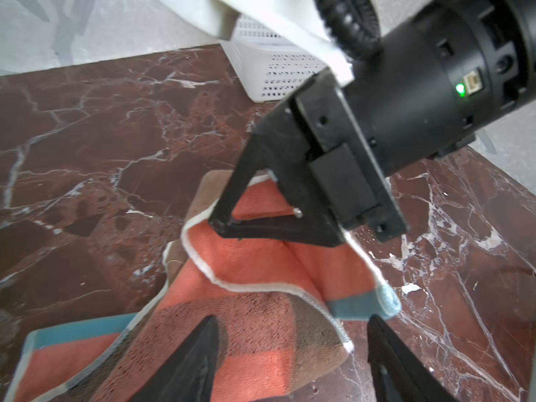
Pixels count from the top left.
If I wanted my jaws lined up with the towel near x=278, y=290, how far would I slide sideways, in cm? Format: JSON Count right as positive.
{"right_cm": -1.2}
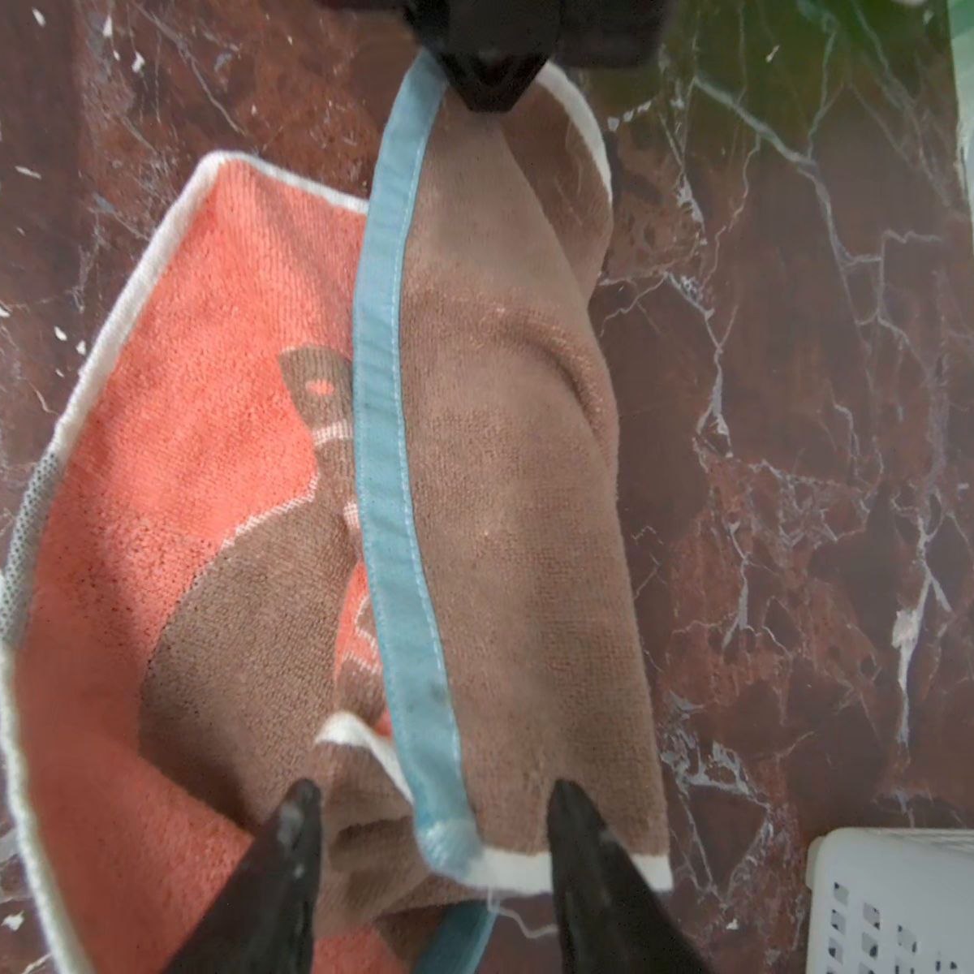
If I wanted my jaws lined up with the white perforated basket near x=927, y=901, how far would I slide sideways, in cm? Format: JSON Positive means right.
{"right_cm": 18.3}
